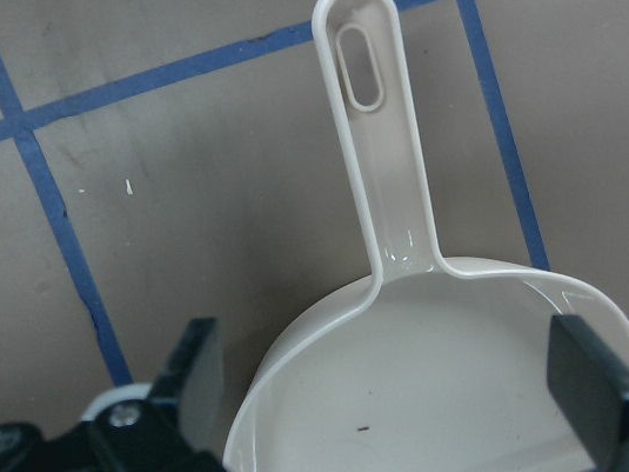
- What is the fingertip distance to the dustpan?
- I estimate 16.2 cm.
